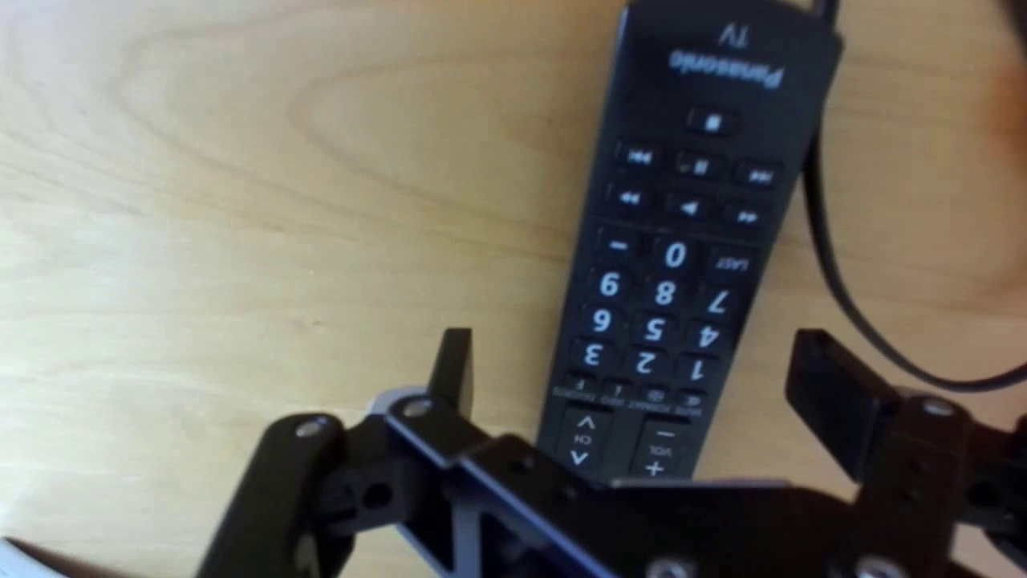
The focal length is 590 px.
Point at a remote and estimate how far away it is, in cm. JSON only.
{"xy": [670, 274], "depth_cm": 15.1}
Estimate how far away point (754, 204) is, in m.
0.142
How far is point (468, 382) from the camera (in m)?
0.139
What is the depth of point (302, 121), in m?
0.163
